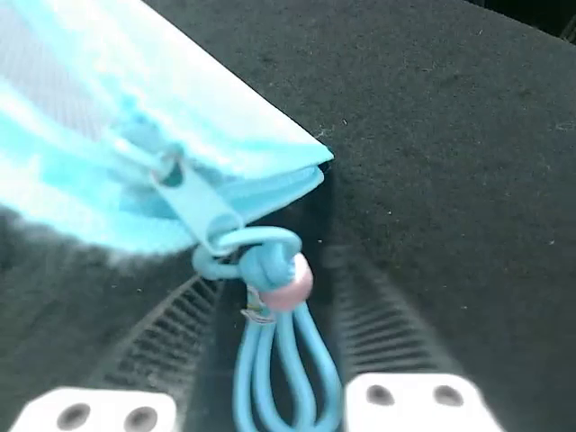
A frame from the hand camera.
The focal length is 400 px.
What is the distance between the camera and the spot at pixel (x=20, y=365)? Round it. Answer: 7 inches
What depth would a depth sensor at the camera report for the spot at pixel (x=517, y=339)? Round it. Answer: 8 inches
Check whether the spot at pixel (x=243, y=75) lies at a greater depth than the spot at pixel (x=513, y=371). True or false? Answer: true
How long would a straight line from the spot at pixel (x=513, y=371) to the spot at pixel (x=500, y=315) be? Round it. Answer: 1 inch
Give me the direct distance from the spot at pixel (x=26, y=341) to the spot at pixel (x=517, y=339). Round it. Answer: 9 inches
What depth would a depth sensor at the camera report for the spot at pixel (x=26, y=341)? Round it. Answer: 7 inches
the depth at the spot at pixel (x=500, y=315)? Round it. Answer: 8 inches
